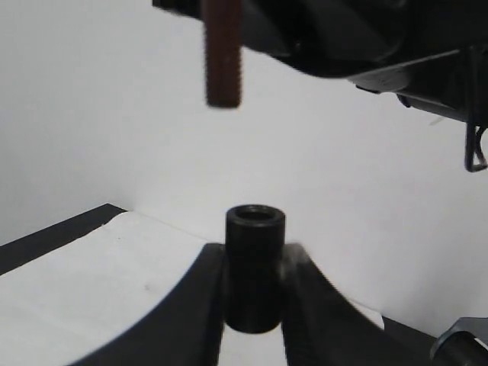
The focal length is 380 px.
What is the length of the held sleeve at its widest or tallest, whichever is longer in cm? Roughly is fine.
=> 3 cm
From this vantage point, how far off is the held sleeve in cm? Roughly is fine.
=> 10 cm
